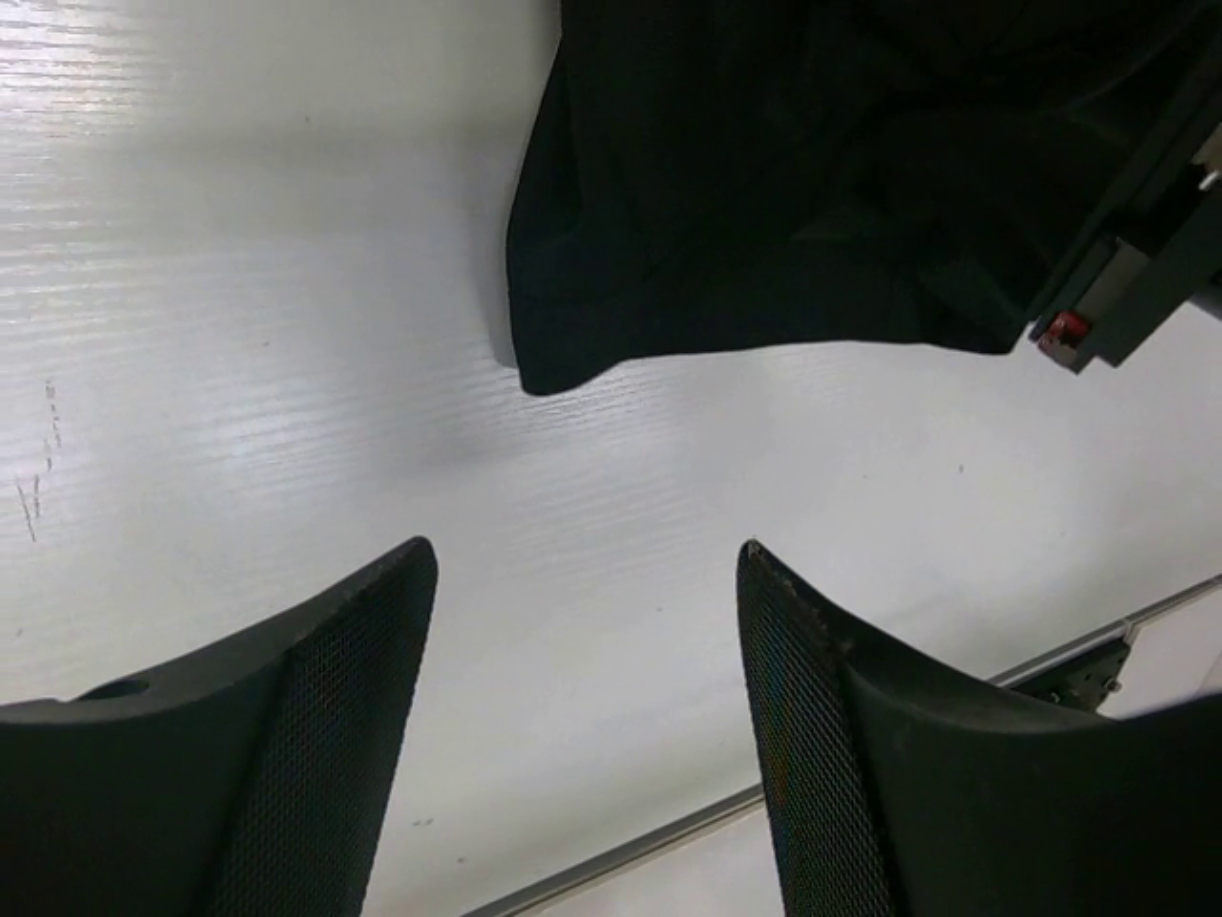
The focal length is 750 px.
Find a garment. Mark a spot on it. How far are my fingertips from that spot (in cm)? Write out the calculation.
Where the fingertips would meet: at (580, 549), depth ~ 14.9 cm
Garment: at (753, 172), depth ~ 22.8 cm
Forward = object depth - fingertip depth = 22.8 - 14.9 = 7.9 cm
Right of the fingertips ~ 4.9 cm
Down from the fingertips ~ -10.6 cm
Straight-line distance = sqrt(forward**2 + right**2 + down**2) = sqrt(7.9**2 + 4.9**2 + (-10.6)**2) = 14.1 cm
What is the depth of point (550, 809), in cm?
36.1
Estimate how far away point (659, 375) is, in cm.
26.7
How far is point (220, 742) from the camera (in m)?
0.07
